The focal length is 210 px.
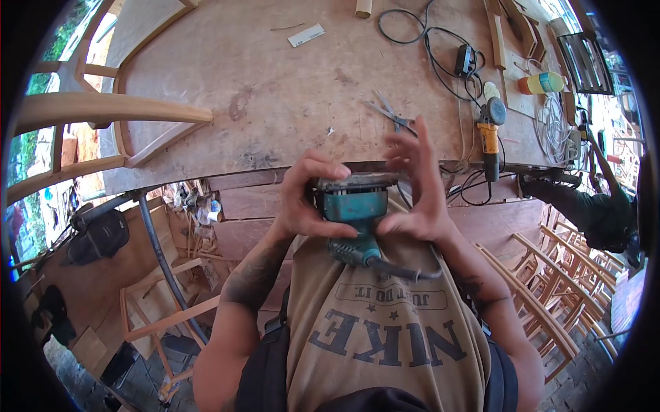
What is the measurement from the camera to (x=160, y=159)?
545 mm

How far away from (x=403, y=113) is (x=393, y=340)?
0.568 metres

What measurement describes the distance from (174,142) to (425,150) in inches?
27.78

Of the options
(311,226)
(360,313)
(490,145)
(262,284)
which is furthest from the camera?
(490,145)

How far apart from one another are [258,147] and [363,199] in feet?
1.381

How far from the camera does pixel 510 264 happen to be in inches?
64.19

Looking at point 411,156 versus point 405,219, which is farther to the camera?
point 411,156

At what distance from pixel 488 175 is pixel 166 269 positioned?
1468 millimetres

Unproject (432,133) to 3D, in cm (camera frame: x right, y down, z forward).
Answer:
(30.8, -21.2, 57.2)

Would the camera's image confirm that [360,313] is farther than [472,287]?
No

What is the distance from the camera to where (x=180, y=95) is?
49.4cm

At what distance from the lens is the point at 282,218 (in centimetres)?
31.0

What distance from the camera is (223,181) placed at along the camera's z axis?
4.422 ft

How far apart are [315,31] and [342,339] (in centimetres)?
71.2

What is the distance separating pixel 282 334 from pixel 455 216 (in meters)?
1.589

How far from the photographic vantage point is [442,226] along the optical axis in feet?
0.889

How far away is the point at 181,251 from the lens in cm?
145.9

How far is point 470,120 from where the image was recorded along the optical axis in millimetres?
556

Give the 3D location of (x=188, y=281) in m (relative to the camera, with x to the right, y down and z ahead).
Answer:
(-1.319, 0.723, 1.508)

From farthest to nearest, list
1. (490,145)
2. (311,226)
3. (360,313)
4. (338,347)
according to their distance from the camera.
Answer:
1. (490,145)
2. (311,226)
3. (360,313)
4. (338,347)

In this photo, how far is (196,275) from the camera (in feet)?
4.950

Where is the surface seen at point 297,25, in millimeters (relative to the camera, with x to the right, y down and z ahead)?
(-104, -539, 467)

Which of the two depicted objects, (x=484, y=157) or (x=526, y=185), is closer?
(x=484, y=157)
